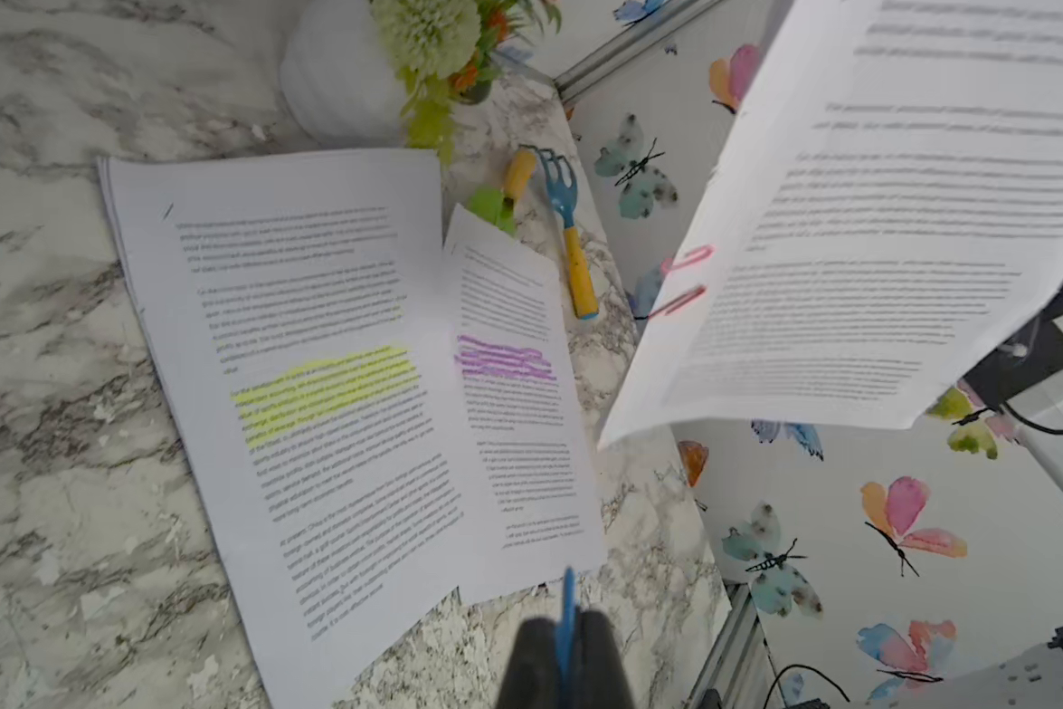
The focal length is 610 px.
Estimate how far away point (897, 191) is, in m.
0.192
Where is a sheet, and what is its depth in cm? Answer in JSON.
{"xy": [537, 533], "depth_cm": 52.8}
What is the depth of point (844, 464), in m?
0.791
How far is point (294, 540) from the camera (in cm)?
34.8
